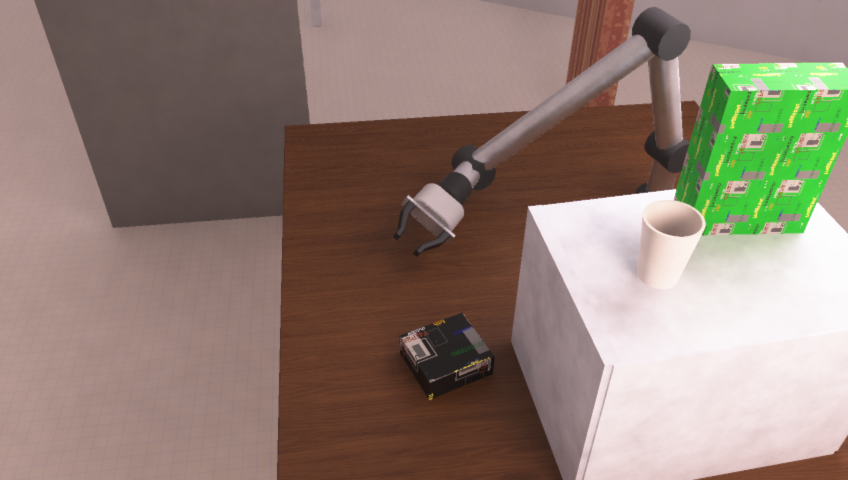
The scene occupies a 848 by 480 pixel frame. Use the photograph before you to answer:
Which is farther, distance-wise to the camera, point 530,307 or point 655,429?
point 530,307

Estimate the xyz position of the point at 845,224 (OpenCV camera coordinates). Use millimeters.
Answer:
(1360, -50, 2426)

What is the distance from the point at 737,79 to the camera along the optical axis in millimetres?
824

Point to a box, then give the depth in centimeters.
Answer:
[446,355], 107.9 centimeters

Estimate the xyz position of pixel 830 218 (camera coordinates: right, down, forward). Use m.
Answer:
(0.523, -0.028, 0.967)

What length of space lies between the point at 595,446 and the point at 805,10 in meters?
2.913

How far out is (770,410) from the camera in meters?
0.902

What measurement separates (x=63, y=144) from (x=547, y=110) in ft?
6.982

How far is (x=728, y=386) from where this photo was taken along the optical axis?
2.784 ft

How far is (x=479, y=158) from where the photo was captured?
1344 mm

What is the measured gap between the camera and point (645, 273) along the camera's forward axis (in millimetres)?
864

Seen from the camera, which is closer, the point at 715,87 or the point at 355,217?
the point at 715,87

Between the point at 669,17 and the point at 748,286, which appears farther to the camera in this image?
the point at 669,17

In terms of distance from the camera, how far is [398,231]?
1.181 m

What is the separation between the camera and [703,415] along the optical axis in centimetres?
87.9

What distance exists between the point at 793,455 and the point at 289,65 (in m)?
1.596

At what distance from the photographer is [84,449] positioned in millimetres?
1775

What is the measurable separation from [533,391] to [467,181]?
405mm
